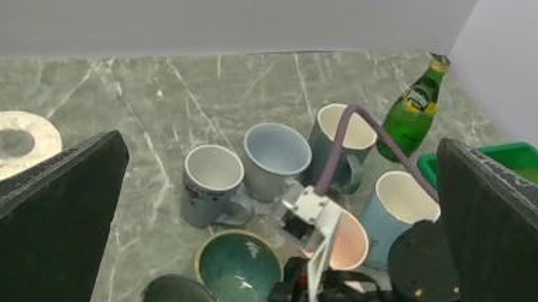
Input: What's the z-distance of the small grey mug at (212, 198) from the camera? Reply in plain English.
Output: The z-distance from the camera to the small grey mug at (212, 198) is 62.4 centimetres.
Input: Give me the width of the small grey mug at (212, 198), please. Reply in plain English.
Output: To grasp the small grey mug at (212, 198), the gripper must open about 6.8 centimetres.
